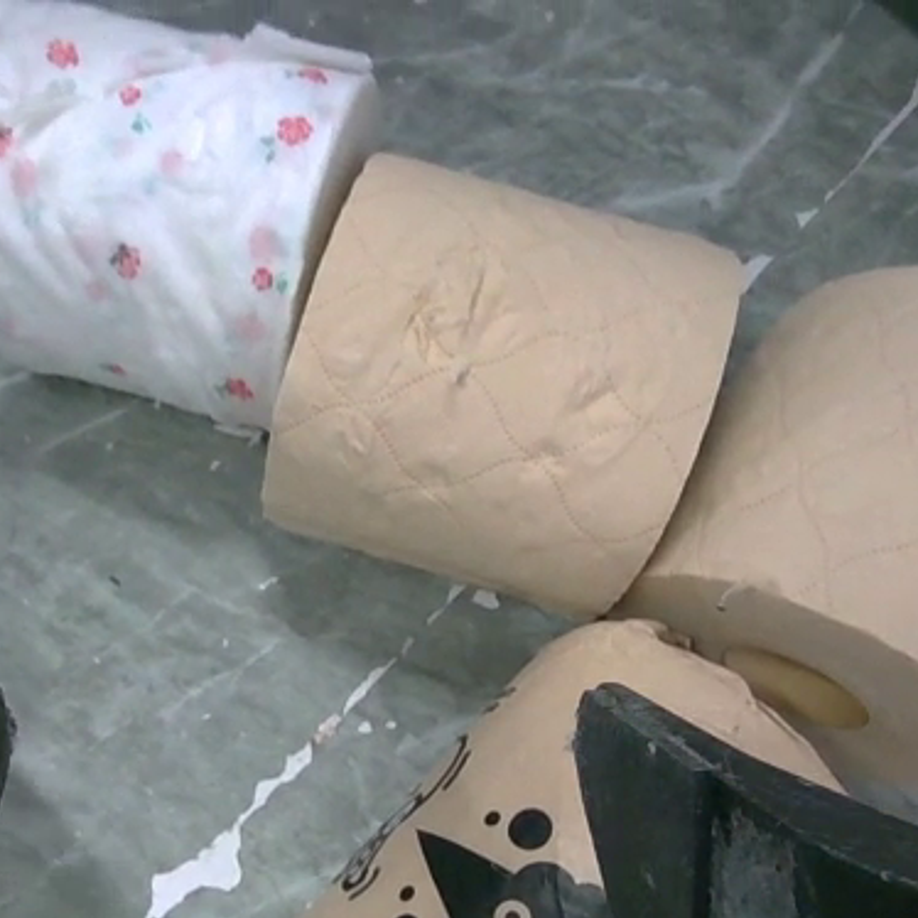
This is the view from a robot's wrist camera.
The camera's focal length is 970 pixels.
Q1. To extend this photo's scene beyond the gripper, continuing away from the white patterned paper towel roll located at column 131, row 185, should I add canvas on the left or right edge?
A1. right

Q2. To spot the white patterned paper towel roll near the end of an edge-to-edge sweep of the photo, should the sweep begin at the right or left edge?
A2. right

